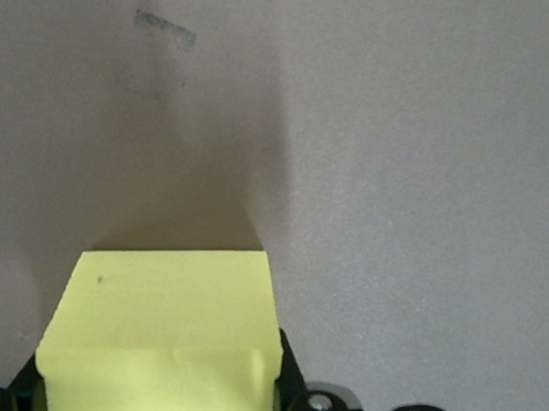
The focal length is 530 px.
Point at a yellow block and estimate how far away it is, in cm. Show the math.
Position in the image: (158, 352)
Edges: (41, 372), (277, 372)
Apparent size = 277 - 41 = 236 px
Physical size ≈ 5.7 cm
Distance = focal length * physical size / apparent size = 530 * 5.7 / 236 = 12.8 cm
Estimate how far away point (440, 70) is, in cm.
16.2
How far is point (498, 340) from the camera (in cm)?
18.6
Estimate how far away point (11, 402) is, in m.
0.115
